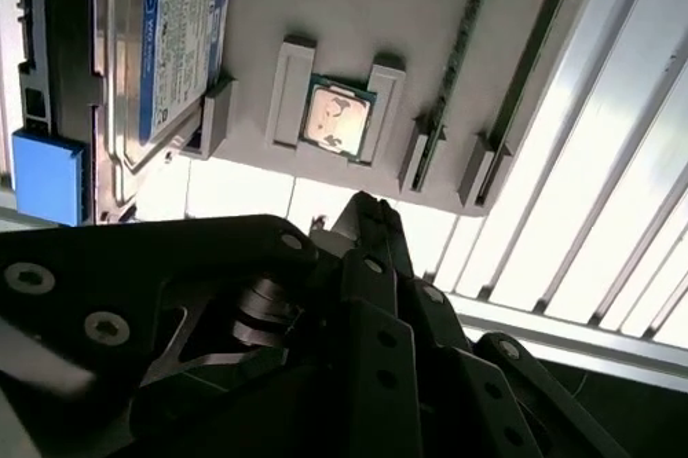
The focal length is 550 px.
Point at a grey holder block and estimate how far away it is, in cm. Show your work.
Pixel: (297, 51)
Edges: (280, 145), (299, 38)
Span in the image = √((299 - 280)² + (145 - 38)²) = 109 px
Real span ≈ 5.6 cm
Distance = focal length · real span / span in the image = 550 · 5.6 / 109 = 28.3 cm
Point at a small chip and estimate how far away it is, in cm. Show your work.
Pixel: (337, 118)
Edges: (329, 151), (344, 88)
Span in the image = √((344 - 329)² + (151 - 88)²) = 65 px
Real span ≈ 3.5 cm
Distance = focal length · real span / span in the image = 550 · 3.5 / 65 = 29.6 cm
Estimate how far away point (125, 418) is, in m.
0.075
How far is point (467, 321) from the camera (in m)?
0.378
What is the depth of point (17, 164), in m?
0.160
